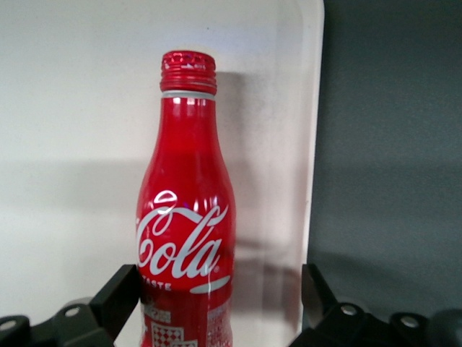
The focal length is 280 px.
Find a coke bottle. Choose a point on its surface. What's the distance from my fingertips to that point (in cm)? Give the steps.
Where the fingertips would meet: pixel (216, 269), depth ~ 15.5 cm
Coke bottle: pixel (185, 223), depth ~ 12.6 cm
Forward = object depth - fingertip depth = 12.6 - 15.5 = -2.9 cm
Right of the fingertips ~ -1.2 cm
Down from the fingertips ~ -3.1 cm
Distance = sqrt(forward**2 + right**2 + down**2) = sqrt((-2.9)**2 + (-1.2)**2 + (-3.1)**2) = 4.4 cm
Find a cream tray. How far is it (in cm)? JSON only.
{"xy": [79, 94], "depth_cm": 18.9}
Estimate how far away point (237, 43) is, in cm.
17.2
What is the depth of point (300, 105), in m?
0.171
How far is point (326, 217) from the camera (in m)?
0.177
